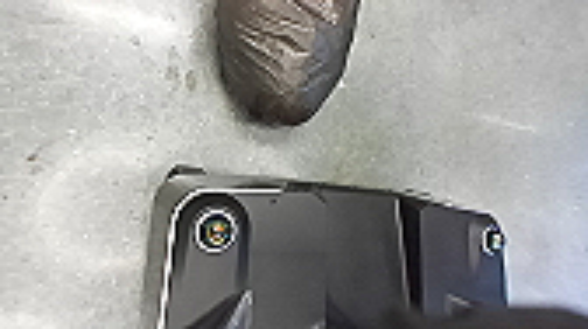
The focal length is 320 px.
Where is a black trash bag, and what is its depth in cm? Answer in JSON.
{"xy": [285, 36], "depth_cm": 54.1}
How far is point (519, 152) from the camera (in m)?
1.17
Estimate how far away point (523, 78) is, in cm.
117.9
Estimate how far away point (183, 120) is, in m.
0.67
